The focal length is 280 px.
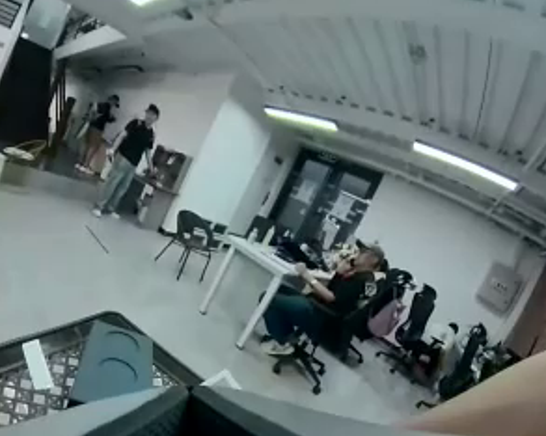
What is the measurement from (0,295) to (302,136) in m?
4.91

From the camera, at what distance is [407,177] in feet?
14.84

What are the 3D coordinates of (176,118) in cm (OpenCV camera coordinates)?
(-149.8, -166.4, 431.4)

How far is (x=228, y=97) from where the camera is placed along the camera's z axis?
403.1 centimetres

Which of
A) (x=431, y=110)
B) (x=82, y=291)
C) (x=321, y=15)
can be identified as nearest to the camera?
(x=82, y=291)

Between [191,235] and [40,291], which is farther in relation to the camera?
[191,235]

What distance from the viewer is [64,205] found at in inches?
115.61

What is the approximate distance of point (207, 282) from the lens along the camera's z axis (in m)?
3.12

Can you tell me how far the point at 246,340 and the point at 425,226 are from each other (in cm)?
351.1

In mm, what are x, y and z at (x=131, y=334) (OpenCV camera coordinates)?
(-308, 263, 540)

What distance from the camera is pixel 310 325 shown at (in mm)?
2125

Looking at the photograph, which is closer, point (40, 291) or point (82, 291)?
point (40, 291)

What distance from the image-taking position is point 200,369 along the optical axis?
5.232 ft

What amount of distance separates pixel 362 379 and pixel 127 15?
17.636ft

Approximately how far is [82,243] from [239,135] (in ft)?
9.46

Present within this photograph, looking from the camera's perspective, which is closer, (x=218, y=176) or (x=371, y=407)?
(x=371, y=407)

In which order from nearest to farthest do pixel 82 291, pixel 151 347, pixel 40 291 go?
pixel 151 347, pixel 40 291, pixel 82 291

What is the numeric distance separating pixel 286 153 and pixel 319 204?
104.5cm

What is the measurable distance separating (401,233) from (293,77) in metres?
2.83

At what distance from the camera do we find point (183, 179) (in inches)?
155.32

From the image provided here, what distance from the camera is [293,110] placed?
151.63 inches

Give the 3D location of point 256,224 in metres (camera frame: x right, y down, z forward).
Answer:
(-0.140, 0.054, 2.440)

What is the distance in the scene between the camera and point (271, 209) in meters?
5.22
